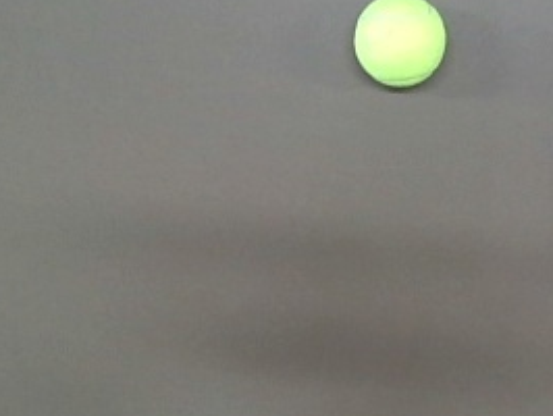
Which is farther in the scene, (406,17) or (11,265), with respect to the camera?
(11,265)

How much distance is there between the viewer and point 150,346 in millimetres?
687

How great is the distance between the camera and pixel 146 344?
68.8cm

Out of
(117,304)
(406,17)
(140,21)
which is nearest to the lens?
(406,17)

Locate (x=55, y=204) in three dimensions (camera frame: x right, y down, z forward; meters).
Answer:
(-0.173, -0.003, 0.673)

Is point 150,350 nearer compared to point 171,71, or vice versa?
point 171,71

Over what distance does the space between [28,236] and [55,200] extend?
0.125 ft

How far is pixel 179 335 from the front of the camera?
682 mm

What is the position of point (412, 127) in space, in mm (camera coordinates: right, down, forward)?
(105, -62, 613)

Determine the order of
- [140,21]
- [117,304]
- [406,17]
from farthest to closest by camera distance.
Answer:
1. [117,304]
2. [140,21]
3. [406,17]

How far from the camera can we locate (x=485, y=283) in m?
0.63

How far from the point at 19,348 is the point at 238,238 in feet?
0.69

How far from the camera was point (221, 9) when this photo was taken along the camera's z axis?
0.62 m

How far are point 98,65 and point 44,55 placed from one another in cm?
4.2

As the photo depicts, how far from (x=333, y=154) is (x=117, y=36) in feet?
0.61

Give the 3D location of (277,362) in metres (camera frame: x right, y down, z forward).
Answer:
(0.003, 0.127, 0.673)

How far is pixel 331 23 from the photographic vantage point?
1.987 ft

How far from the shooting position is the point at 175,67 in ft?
2.08

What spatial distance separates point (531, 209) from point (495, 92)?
96 millimetres

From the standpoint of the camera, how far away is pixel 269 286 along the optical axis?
660mm

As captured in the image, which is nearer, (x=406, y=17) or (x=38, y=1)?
(x=406, y=17)

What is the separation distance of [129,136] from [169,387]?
212 mm

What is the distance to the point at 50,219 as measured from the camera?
2.218ft
